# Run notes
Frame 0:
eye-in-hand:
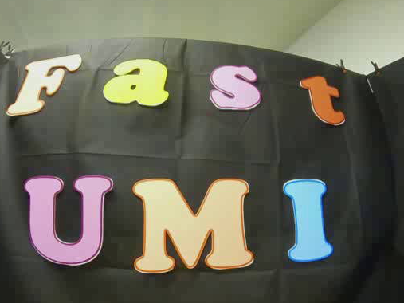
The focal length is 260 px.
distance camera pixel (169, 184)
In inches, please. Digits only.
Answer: 26.6
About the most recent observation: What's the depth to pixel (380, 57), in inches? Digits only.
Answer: 37.7
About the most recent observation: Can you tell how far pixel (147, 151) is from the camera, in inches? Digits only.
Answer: 28.2
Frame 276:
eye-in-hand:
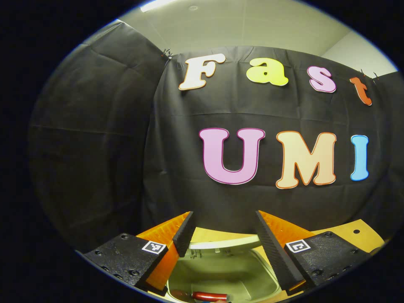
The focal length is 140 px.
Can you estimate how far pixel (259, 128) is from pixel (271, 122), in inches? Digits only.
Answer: 2.6
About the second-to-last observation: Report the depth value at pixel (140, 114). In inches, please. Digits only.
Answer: 30.0
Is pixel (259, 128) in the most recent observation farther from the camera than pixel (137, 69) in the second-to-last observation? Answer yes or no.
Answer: no
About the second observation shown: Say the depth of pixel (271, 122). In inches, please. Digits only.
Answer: 20.1
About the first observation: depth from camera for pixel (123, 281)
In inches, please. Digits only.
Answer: 22.4
